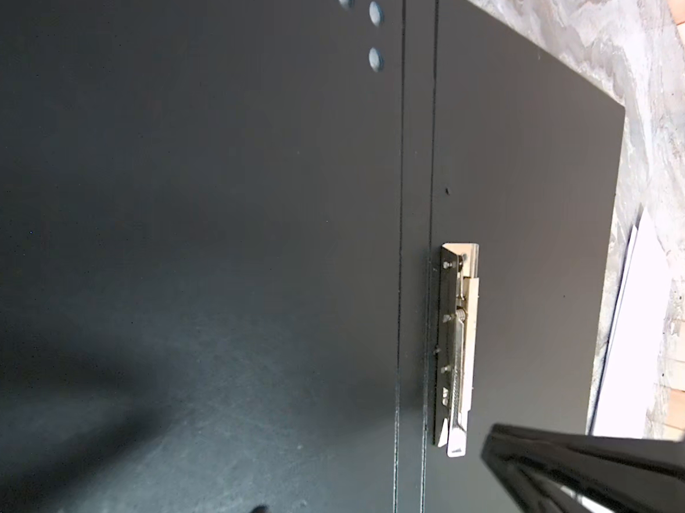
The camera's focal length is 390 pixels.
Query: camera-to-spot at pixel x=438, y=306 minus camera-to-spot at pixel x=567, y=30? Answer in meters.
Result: around -0.065 meters
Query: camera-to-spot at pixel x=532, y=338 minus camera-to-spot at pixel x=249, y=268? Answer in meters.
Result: around 0.118 meters
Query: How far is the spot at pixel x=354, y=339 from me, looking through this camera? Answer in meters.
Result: around 0.156 meters
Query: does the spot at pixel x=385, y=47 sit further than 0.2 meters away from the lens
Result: no
